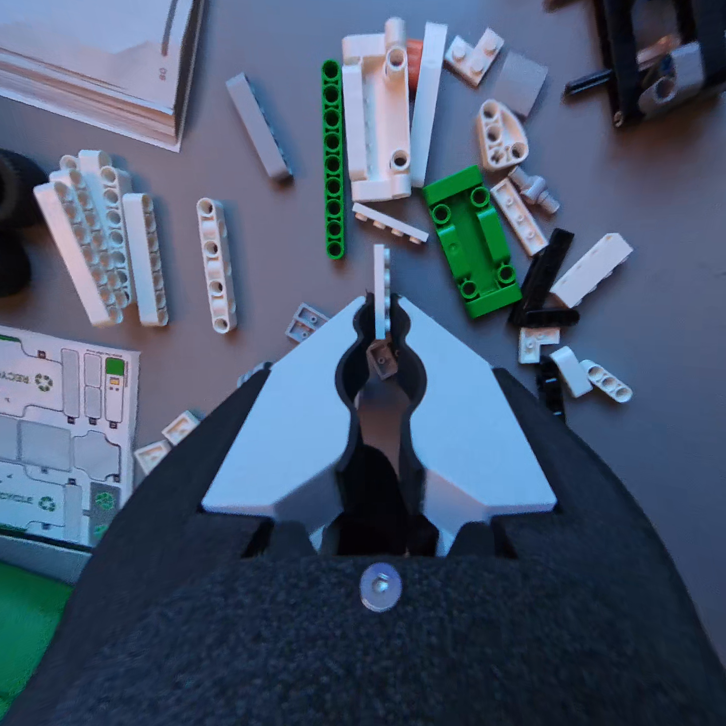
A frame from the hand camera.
Input: Can you tell how far the point at (580, 455) is from the camera in m? Answer in JSON.
Output: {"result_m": 0.072}
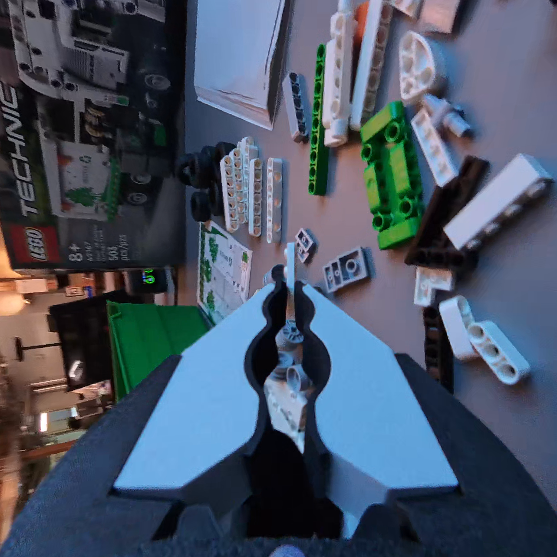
Input: Can you tell how far the point at (197, 159) is from the camera in m? Answer in JSON.
Output: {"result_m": 0.322}
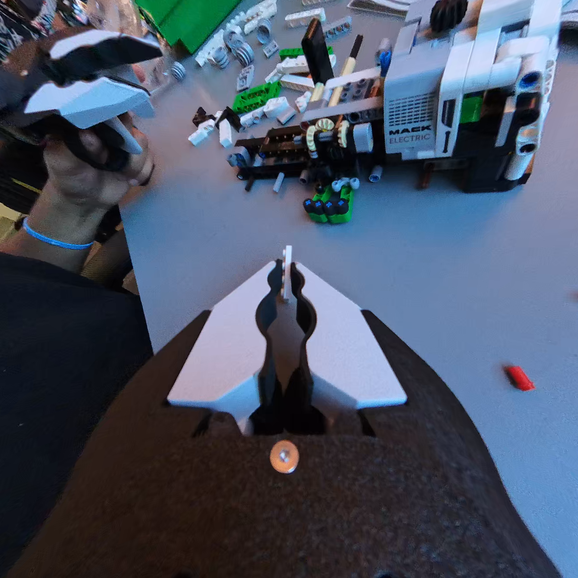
Input: Can you tell how far the point at (562, 169) is from the camera in m? Answer in JSON.
Output: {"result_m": 0.125}
